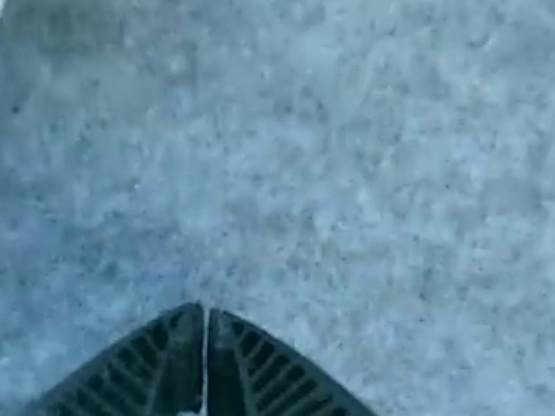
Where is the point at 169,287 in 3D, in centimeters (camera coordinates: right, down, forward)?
(-2.2, 1.7, 13.8)

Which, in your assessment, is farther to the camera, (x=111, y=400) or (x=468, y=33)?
(x=468, y=33)

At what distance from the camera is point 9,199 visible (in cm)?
13.9

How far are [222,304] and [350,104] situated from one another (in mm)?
51

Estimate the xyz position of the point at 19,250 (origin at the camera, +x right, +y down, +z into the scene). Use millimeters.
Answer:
(-54, 9, 138)

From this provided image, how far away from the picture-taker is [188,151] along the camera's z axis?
0.465 feet

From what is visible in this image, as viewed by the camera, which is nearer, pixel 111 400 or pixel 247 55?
pixel 111 400

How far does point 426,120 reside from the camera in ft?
0.475

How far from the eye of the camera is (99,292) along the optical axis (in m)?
0.137

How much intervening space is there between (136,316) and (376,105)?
6.8 centimetres

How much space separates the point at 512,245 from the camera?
0.142 metres

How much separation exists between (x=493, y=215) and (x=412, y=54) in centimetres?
3.9

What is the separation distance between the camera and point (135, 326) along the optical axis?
5.35 inches

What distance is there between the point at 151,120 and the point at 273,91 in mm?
27

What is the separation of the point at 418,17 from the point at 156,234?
0.075 meters

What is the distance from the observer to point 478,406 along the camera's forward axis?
0.137m

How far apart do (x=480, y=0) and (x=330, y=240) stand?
0.207 feet

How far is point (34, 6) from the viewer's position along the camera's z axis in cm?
14.5

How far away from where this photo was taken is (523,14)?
0.149m

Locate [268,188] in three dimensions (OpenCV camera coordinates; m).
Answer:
(-0.002, -0.004, 0.141)

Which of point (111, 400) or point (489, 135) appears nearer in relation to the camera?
point (111, 400)
